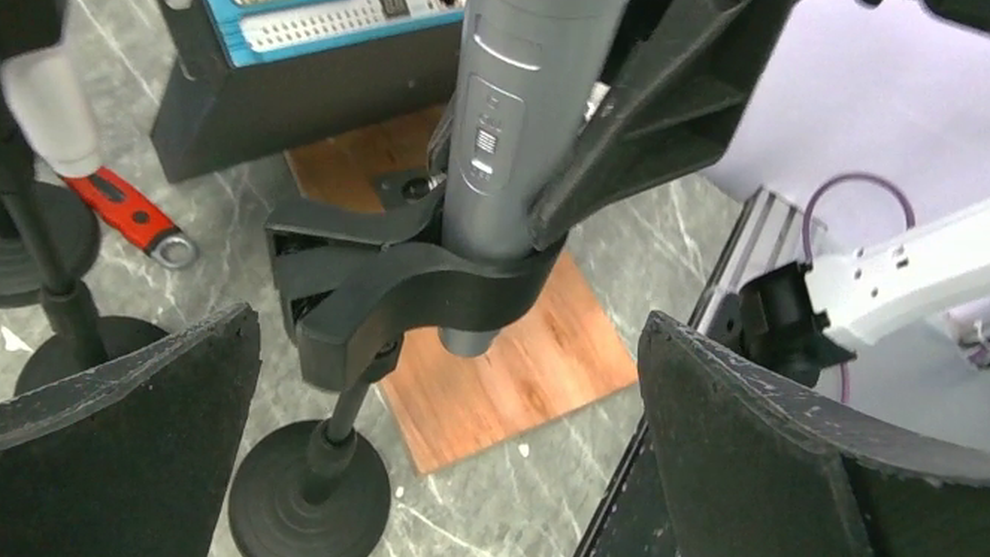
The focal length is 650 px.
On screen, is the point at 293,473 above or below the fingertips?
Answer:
below
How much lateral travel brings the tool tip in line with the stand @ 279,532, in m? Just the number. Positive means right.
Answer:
-0.122
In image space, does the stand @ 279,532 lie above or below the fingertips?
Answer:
below
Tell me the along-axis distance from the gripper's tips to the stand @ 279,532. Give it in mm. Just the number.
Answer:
37
